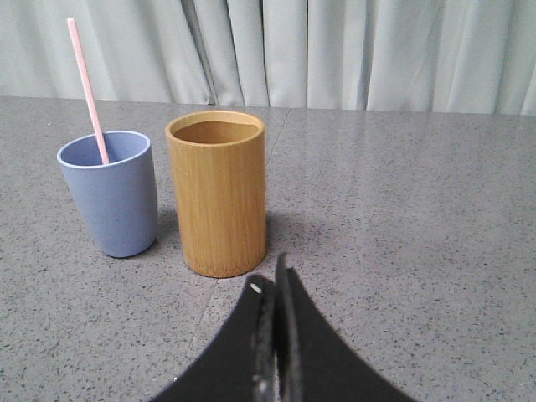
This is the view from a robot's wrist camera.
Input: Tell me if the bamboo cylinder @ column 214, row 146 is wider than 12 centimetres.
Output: No
